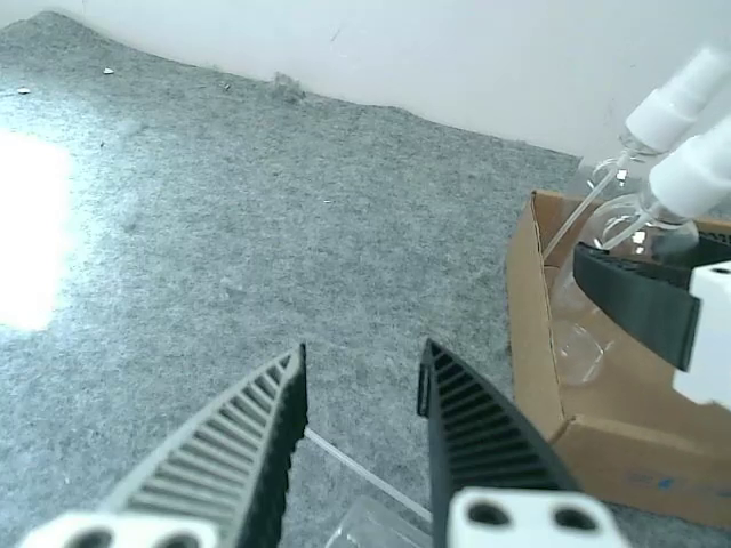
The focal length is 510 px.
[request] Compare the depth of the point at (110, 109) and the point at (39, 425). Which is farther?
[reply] point at (110, 109)
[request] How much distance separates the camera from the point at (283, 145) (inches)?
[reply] 18.0
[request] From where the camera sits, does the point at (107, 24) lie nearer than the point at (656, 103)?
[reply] no
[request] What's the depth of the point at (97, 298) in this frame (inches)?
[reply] 12.8
